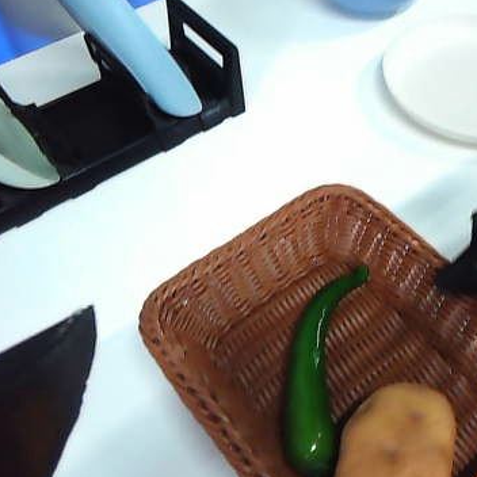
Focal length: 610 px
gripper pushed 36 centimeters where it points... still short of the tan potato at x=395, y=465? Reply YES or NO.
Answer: NO
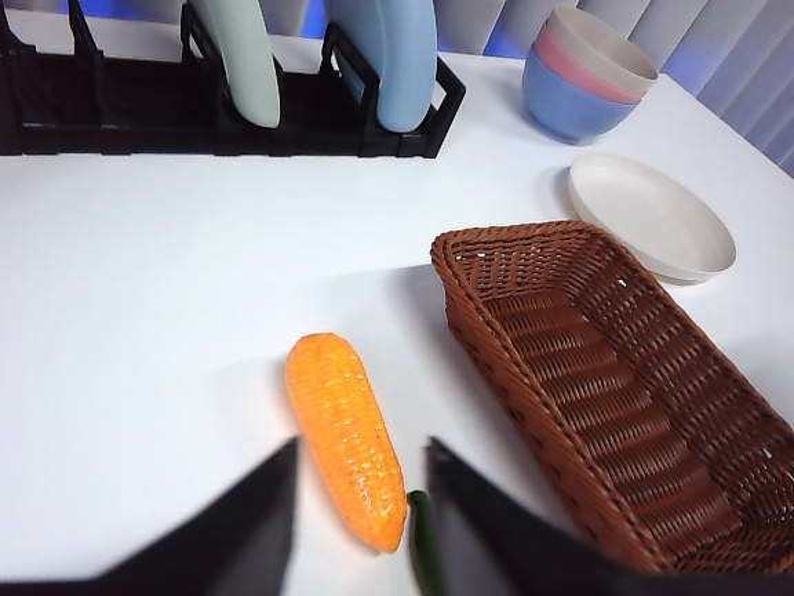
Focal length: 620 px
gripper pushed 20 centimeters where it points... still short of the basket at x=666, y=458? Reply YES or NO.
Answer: YES
